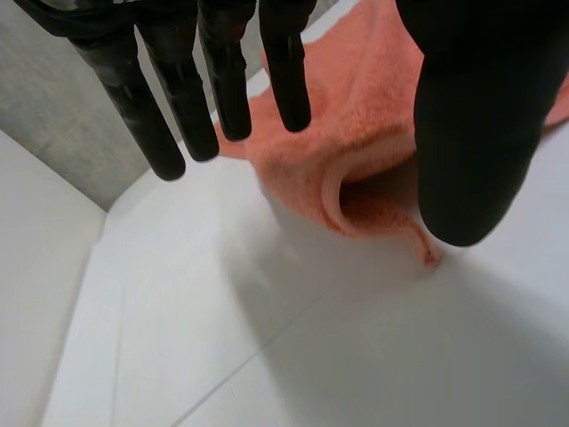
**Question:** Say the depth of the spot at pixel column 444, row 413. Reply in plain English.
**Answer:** Estimated at 4.1 in.

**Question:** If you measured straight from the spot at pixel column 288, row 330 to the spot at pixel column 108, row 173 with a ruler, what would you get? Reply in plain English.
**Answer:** About 22.5 in.

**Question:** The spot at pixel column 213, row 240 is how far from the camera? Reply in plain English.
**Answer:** It's 10.6 in away.

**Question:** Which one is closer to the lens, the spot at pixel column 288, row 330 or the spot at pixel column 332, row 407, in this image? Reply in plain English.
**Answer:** It's the spot at pixel column 332, row 407.

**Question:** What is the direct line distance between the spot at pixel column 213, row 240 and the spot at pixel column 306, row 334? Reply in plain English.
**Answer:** Around 5.4 in, point to point.

